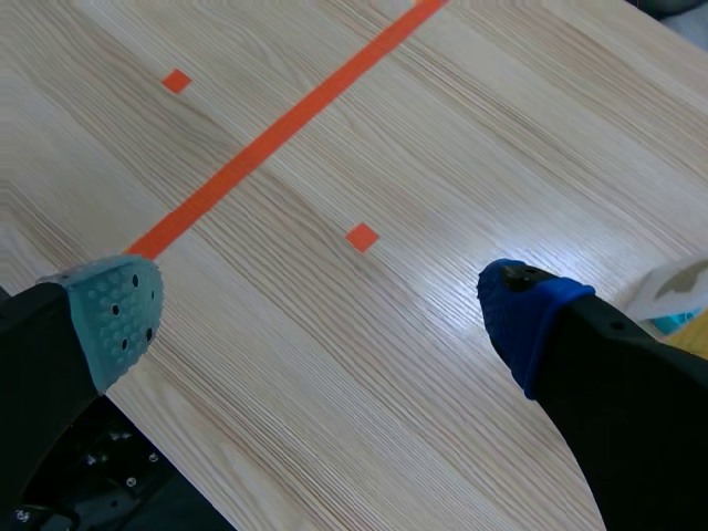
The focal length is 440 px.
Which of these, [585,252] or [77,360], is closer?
[77,360]

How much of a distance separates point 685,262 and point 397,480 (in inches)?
10.44

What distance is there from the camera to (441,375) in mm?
321

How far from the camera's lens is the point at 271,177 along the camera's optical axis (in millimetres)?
364

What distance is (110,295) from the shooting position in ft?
0.31

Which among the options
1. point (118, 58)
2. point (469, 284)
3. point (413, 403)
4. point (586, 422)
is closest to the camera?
point (586, 422)

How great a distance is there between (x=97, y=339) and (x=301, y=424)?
23.2 cm

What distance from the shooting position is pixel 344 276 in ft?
1.12

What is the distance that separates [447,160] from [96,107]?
1.014ft

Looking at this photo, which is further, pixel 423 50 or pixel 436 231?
pixel 423 50

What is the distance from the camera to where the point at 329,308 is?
33.2cm

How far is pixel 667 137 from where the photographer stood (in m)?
0.41

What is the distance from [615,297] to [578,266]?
0.126ft

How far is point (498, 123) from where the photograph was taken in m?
0.40

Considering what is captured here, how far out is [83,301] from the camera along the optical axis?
8.8 cm

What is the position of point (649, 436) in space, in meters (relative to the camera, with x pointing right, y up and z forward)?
(0.046, -0.027, 0.067)

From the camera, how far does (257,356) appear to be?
1.035ft

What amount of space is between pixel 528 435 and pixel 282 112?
1.085 ft

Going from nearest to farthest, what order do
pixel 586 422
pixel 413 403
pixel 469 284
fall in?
pixel 586 422 < pixel 413 403 < pixel 469 284

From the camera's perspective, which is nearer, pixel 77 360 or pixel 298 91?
pixel 77 360

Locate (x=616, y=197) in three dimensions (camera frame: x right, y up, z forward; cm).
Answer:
(22.8, 5.8, 38.1)

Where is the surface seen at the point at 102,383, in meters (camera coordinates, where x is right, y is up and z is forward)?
(-0.058, -0.027, 0.096)

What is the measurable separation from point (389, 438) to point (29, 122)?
0.39 meters
